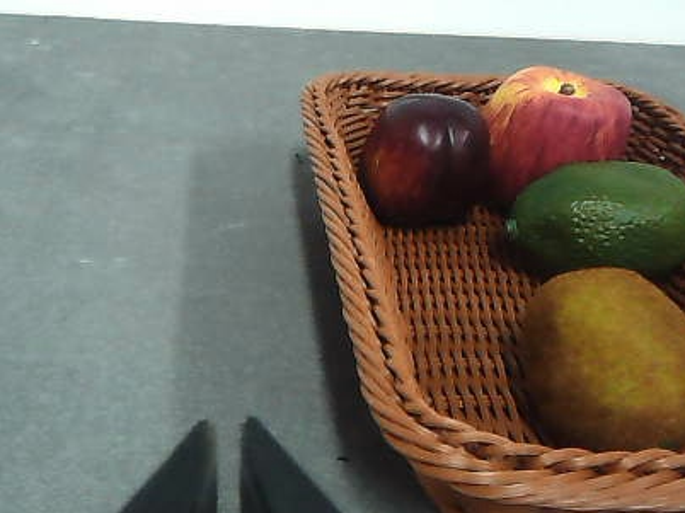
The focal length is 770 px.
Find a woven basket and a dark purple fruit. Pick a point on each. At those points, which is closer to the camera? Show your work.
Woven basket: pixel (421, 435), depth: about 20.3 cm
Dark purple fruit: pixel (425, 157), depth: about 36.5 cm
Depths: 20.3 < 36.5
Closer: woven basket
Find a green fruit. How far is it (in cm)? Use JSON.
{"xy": [605, 217], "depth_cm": 32.7}
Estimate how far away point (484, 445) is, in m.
0.200
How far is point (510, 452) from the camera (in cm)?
19.9
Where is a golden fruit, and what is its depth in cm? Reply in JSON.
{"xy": [617, 358], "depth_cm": 24.8}
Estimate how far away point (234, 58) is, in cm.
63.9
